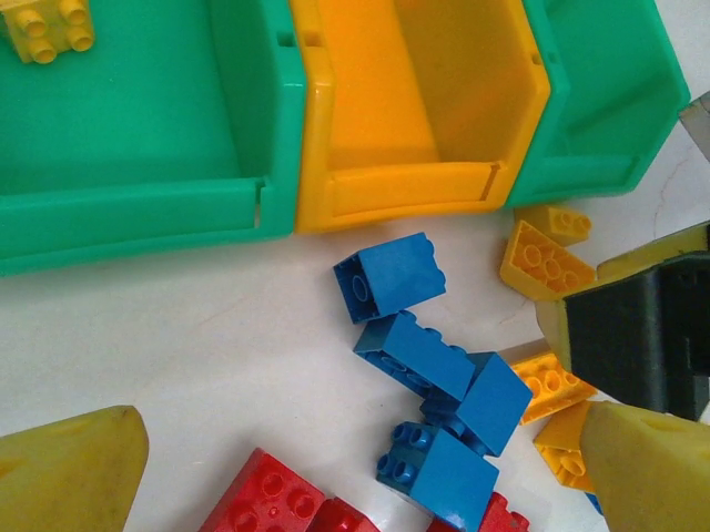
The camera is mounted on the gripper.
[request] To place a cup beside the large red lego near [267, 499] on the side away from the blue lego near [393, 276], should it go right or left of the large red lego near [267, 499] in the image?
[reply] Left
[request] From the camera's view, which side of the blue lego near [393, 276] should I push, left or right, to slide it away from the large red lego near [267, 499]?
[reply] Left
